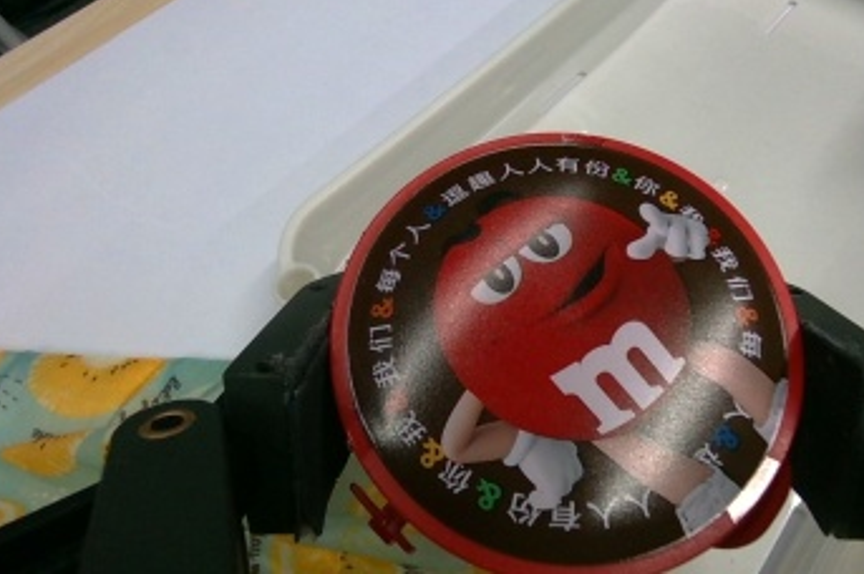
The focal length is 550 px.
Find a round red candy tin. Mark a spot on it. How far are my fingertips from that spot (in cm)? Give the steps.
Where the fingertips would meet: pixel (545, 308), depth ≈ 11.4 cm
Round red candy tin: pixel (568, 366), depth ≈ 7.4 cm
Forward = object depth - fingertip depth = 7.4 - 11.4 = -4.0 cm
Right of the fingertips ≈ 0.0 cm
Down from the fingertips ≈ 0.5 cm
Straight-line distance = sqrt(forward^2 + right^2 + down^2) = sqrt((-4.0)^2 + 0.0^2 + 0.5^2) = 4.0 cm
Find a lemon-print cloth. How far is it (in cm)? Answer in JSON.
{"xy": [49, 401], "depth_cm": 19.0}
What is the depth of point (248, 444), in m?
0.068
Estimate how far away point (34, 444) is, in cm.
16.6
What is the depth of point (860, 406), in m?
0.068
